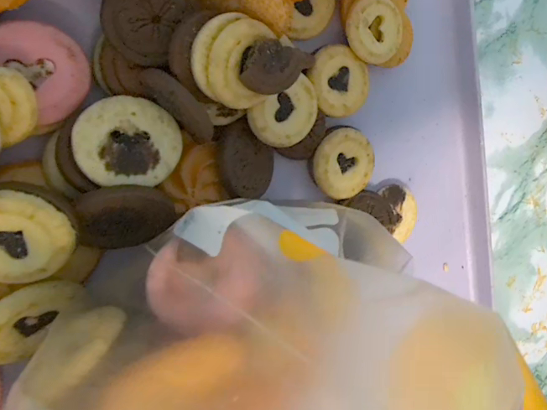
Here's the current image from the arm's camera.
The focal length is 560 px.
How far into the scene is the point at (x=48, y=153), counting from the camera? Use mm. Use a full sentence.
The point at (x=48, y=153) has a depth from the camera of 219 millimeters.
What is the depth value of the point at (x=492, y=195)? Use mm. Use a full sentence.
The distance between the lens and the point at (x=492, y=195) is 338 millimeters.
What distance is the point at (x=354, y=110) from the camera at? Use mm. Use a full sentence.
The distance between the lens and the point at (x=354, y=110) is 264 millimeters.
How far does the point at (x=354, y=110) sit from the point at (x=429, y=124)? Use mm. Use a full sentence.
The segment joining the point at (x=429, y=124) and the point at (x=354, y=110) has a length of 56 millimeters.
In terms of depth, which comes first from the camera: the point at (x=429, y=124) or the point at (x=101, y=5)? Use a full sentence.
The point at (x=429, y=124) and the point at (x=101, y=5) differ in depth, and the closer of them is the point at (x=101, y=5).
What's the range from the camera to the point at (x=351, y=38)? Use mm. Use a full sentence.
Looking through the camera, the point at (x=351, y=38) is about 252 millimeters away.
